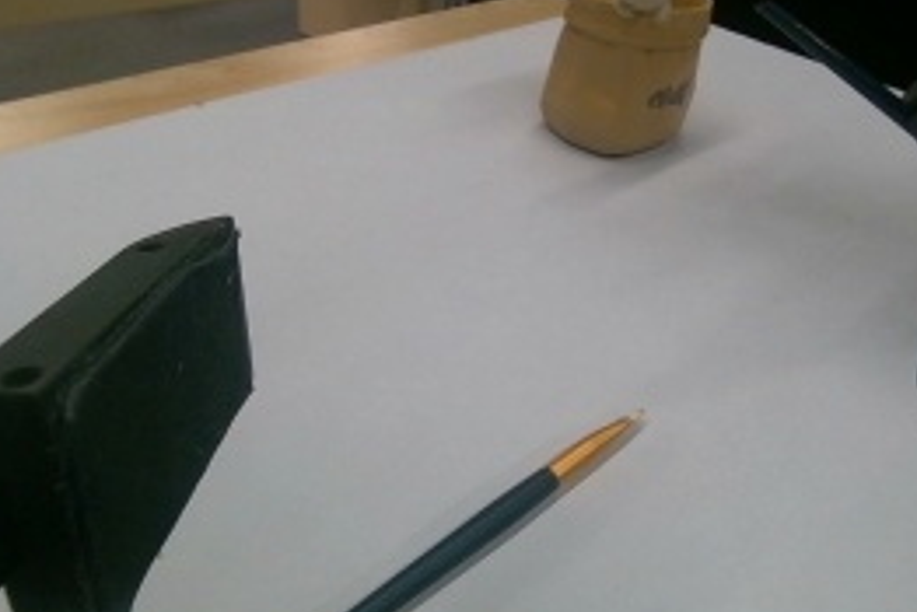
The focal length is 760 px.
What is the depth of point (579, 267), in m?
0.317
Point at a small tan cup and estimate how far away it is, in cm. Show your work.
Pixel: (624, 71)
Edges: (558, 47), (694, 81)
Apparent size = sqrt((694 - 558)^2 + (81 - 47)^2) = 140 px
Actual size ≈ 7.3 cm
Depth = focal length * actual size / apparent size = 760 * 7.3 / 140 = 39.6 cm
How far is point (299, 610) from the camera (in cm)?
18.5
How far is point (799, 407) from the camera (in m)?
0.262
